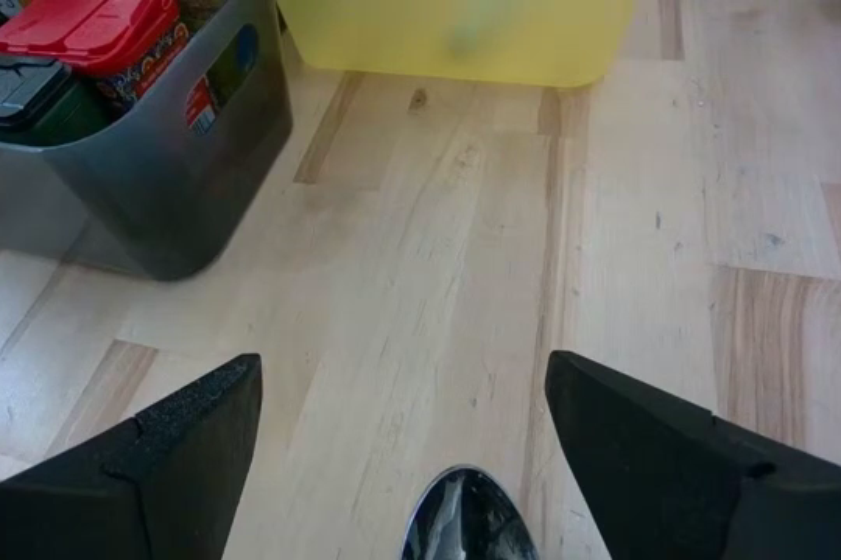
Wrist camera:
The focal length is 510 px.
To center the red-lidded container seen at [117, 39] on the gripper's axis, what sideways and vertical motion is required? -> left: 9.3cm and up: 7.6cm
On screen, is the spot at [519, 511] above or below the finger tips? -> below
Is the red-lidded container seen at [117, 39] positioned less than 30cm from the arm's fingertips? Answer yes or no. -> yes
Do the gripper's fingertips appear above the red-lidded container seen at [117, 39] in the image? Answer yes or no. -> no
